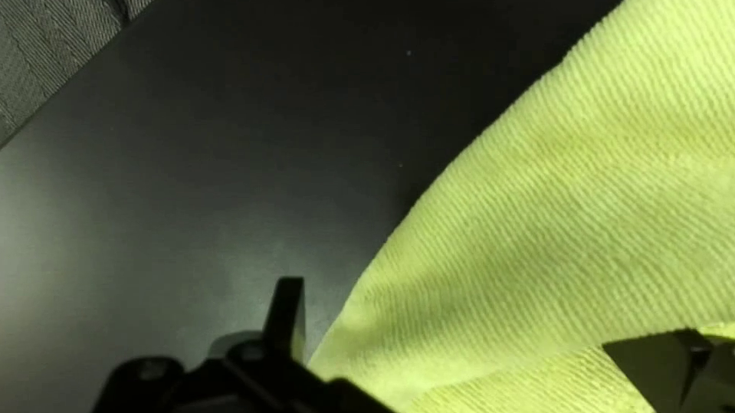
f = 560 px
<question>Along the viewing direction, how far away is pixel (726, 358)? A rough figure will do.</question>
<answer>about 11 cm</answer>
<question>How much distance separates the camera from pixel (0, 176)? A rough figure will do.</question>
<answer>about 23 cm</answer>
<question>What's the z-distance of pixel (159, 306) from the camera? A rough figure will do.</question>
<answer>about 23 cm</answer>
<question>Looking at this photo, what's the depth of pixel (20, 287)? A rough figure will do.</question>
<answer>about 25 cm</answer>
